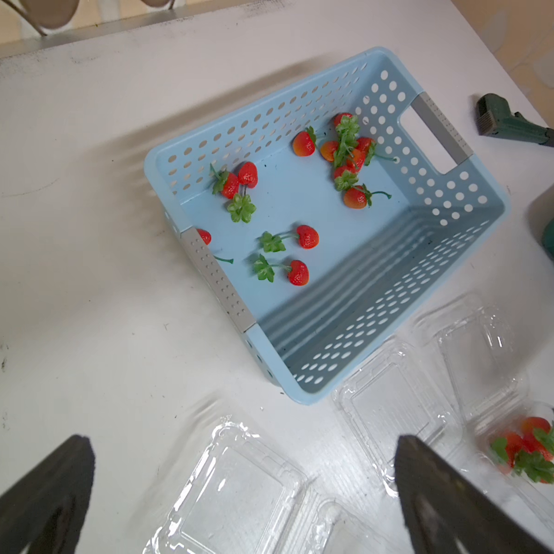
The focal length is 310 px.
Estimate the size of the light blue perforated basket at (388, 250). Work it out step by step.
True size ≈ 21.6 cm
Edges: (264, 98), (406, 318)
Apparent size = √((406 - 264)² + (318 - 98)²) = 262 px
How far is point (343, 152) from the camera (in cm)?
36.2
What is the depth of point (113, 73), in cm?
34.6
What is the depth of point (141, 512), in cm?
24.0
